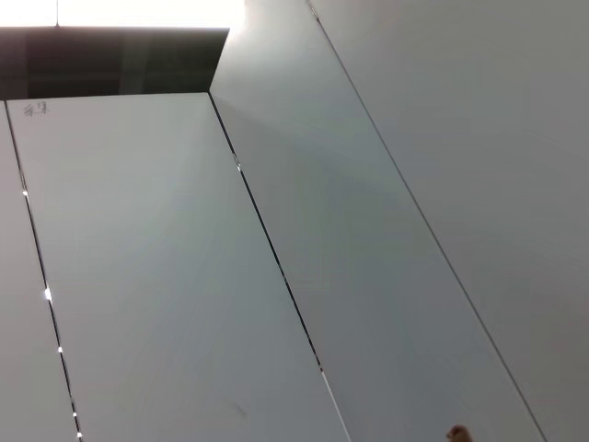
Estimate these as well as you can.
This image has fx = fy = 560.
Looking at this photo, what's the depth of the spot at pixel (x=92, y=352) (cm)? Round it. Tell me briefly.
The camera is 83 centimetres from the spot at pixel (x=92, y=352).
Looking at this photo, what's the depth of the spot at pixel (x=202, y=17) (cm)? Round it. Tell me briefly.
The camera is 107 centimetres from the spot at pixel (x=202, y=17).
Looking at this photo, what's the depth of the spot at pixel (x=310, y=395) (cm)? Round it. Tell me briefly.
The camera is 91 centimetres from the spot at pixel (x=310, y=395).
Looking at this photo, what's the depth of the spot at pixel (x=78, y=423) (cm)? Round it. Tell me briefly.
The camera is 78 centimetres from the spot at pixel (x=78, y=423).
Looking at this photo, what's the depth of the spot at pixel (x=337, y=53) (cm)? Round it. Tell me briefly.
The camera is 84 centimetres from the spot at pixel (x=337, y=53).
